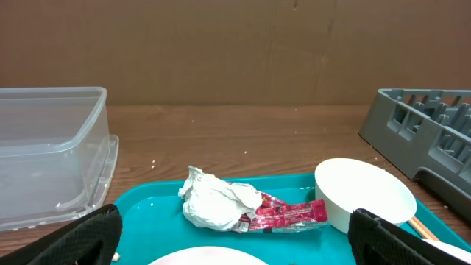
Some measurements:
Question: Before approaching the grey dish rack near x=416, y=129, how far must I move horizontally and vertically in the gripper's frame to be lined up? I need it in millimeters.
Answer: Aligning the claw with the grey dish rack near x=416, y=129 in the end effector's frame takes 308 millimetres to the right and 100 millimetres down.

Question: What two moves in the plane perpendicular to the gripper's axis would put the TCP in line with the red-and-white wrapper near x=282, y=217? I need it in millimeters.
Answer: It's 54 millimetres to the right and 140 millimetres down.

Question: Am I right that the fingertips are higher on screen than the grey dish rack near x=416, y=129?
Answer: No.

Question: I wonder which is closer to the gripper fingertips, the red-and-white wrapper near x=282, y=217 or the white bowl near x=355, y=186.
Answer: That's the red-and-white wrapper.

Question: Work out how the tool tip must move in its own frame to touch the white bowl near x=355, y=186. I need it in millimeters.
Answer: Measured from the fingertips in gripper coordinates, the white bowl near x=355, y=186 lies 158 millimetres to the right, 129 millimetres down and 180 millimetres forward.

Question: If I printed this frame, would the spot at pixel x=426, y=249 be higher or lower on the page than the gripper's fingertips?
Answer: In the frame, the spot at pixel x=426, y=249 appears lower than the gripper's fingertips.

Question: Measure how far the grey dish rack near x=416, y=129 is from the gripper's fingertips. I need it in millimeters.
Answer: It's 440 millimetres.

